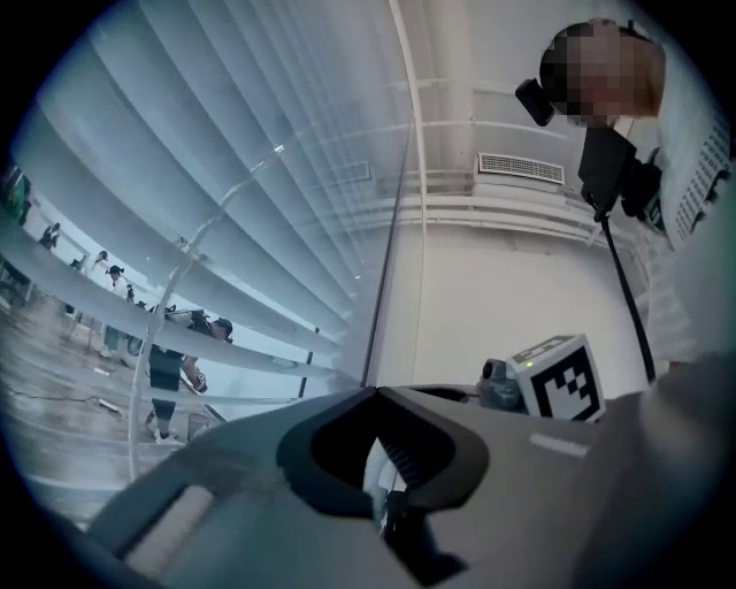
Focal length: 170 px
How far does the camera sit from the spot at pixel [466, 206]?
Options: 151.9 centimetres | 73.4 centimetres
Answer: 151.9 centimetres
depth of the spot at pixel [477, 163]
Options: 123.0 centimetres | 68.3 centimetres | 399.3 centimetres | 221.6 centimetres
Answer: 123.0 centimetres
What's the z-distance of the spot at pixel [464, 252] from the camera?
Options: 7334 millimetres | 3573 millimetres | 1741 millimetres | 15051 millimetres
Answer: 1741 millimetres
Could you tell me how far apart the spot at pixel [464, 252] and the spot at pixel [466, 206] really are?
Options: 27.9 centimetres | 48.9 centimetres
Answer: 48.9 centimetres
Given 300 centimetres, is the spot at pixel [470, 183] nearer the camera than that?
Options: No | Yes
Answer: Yes
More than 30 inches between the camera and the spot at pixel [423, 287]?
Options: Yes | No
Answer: Yes
